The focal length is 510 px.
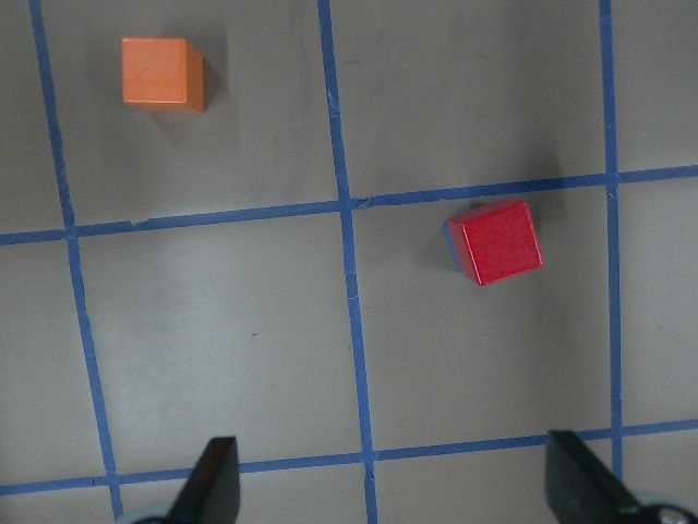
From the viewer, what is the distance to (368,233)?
453 mm

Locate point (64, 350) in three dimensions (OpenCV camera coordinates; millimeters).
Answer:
(-263, 82, 465)

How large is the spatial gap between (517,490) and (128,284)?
414 mm

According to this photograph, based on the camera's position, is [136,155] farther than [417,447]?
No

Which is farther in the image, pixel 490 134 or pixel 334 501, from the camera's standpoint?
pixel 334 501

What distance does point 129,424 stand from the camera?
0.476 meters

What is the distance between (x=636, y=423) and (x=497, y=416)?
5.23 inches

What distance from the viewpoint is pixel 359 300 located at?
46.1cm

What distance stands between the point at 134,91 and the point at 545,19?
342 mm

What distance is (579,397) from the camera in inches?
18.75

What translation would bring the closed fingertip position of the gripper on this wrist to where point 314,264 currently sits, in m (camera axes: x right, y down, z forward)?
(-0.045, -0.055, 0.296)

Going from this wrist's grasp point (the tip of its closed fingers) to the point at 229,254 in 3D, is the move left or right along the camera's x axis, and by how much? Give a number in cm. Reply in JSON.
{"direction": "left", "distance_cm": 12.1}

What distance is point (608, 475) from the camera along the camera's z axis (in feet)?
0.386

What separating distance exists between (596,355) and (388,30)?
34.6 centimetres

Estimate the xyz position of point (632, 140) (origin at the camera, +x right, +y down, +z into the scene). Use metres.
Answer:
(0.246, -0.107, 0.444)

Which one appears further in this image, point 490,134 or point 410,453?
point 410,453

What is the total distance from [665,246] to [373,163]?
10.81 inches

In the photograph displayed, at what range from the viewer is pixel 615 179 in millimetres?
448

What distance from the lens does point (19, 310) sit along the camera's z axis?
1.508 feet

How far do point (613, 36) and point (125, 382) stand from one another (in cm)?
53.0

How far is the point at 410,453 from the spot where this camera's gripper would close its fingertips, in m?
0.348

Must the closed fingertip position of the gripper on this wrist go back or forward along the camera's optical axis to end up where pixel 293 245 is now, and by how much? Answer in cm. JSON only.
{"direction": "forward", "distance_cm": 29.4}

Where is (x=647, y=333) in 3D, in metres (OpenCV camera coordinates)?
(0.274, 0.066, 0.468)

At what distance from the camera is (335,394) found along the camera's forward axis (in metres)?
0.474

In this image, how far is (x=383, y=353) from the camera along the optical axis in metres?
0.469
